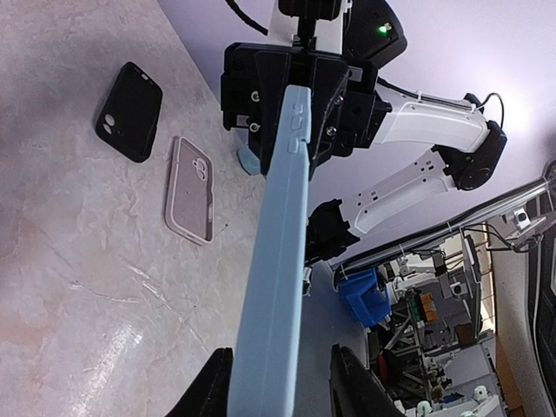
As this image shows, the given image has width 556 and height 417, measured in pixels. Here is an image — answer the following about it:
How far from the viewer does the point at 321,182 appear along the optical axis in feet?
2.487

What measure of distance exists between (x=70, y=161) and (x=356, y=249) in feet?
2.429

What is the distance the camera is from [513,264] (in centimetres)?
359.3

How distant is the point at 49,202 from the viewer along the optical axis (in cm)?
20.4

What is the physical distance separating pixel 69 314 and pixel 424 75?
0.715 meters

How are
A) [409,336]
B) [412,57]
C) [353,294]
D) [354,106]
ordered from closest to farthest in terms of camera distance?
[354,106], [412,57], [353,294], [409,336]

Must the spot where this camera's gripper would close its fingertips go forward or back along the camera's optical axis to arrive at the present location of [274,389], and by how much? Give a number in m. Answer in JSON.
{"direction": "back", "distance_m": 0.042}

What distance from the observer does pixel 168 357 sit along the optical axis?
25.7 centimetres

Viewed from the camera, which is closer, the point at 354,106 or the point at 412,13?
the point at 354,106

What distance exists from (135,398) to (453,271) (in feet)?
2.870

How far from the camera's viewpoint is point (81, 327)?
191 millimetres

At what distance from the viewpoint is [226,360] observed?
82 millimetres

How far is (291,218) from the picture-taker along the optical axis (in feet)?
0.264

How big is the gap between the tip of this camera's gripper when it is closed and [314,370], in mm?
483

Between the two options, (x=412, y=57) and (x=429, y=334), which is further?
(x=429, y=334)

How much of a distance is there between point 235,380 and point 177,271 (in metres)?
0.289

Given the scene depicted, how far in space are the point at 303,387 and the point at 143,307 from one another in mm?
324

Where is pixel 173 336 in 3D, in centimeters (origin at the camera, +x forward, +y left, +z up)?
(27.5, 10.5, -12.6)

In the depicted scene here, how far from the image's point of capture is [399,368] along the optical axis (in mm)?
3026

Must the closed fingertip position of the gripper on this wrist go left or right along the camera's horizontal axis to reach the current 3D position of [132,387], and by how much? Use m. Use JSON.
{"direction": "left", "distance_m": 0.123}

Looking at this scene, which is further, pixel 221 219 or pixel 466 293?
pixel 466 293

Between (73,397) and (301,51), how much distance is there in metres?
0.281

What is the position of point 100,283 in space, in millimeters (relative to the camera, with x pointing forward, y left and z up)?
(225, 152, -63)

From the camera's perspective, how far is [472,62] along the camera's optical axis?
533 millimetres

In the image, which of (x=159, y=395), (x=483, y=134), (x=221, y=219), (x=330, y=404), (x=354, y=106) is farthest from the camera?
(x=330, y=404)

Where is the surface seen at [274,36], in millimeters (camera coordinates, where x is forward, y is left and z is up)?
(177, 3, 111)

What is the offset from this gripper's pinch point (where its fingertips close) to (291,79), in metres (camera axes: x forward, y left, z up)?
(0.068, -0.006, 0.123)
